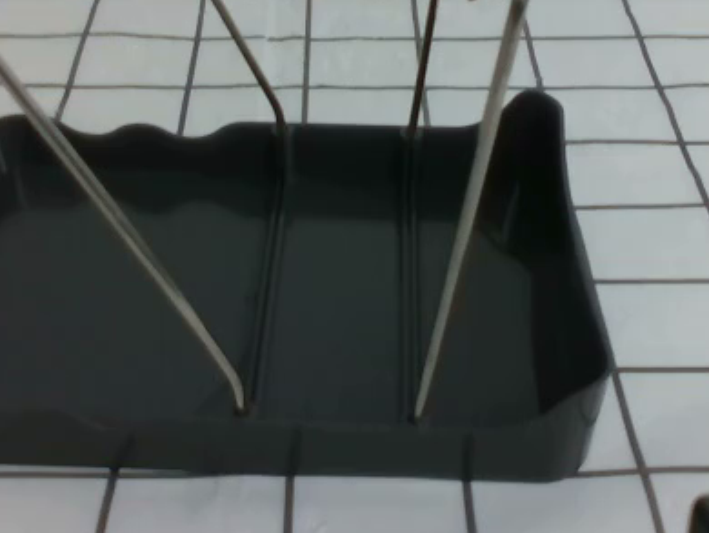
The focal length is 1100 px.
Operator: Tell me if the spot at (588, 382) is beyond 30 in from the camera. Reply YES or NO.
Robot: NO
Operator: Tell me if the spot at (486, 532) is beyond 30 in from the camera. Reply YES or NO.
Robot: NO
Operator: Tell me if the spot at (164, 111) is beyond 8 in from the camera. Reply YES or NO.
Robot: YES
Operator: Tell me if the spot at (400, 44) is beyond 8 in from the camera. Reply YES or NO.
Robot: YES
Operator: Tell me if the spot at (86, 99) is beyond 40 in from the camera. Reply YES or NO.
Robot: NO
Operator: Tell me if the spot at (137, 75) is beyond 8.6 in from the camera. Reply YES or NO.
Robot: YES
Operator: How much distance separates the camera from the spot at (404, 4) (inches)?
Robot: 19.7
